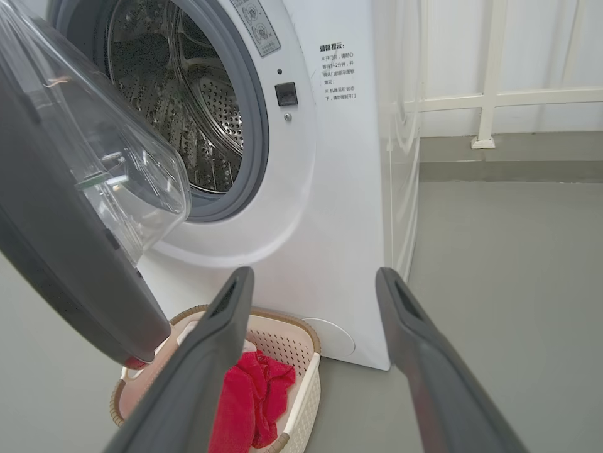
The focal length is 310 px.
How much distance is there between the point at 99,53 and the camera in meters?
0.523

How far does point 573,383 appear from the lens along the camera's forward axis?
19.58 inches

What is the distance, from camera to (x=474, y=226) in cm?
95.2

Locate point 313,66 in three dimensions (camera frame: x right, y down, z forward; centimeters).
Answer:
(1.2, -16.2, 32.5)

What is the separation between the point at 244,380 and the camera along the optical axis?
1.603ft

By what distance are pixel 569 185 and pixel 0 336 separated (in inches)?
76.83

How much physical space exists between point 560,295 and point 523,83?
85.3 cm

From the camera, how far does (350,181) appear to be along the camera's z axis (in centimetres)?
37.9

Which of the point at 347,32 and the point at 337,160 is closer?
the point at 347,32

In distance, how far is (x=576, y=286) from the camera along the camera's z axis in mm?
679

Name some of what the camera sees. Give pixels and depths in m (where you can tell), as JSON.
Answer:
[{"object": "washing machine", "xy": [330, 189], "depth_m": 0.396}, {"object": "basket", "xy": [298, 377]}, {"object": "bare steel drum", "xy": [179, 94], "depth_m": 0.862}]

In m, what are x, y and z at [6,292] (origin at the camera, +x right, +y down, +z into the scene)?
(-1.152, 0.256, 1.151)

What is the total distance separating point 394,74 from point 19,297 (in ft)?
4.696

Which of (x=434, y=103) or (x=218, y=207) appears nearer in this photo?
(x=218, y=207)

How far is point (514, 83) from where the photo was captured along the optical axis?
3.766ft

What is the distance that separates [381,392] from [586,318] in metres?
0.465

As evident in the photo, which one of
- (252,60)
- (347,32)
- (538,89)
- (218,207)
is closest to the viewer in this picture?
(347,32)

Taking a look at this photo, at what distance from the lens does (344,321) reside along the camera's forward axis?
0.525 meters
